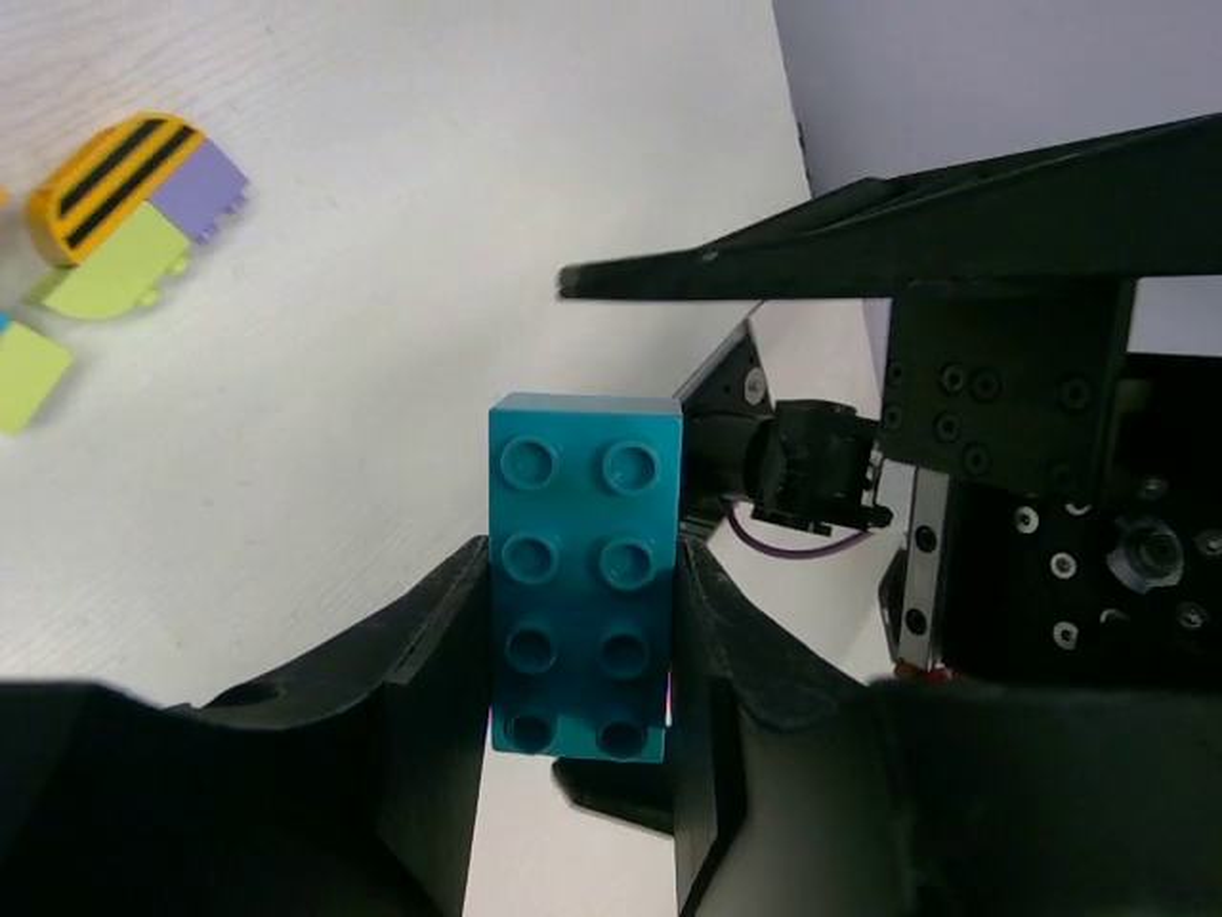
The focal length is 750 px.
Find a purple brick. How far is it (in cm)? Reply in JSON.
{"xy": [205, 186], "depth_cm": 25.8}
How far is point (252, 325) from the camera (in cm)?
30.8
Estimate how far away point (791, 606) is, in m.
0.730
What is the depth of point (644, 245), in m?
0.489
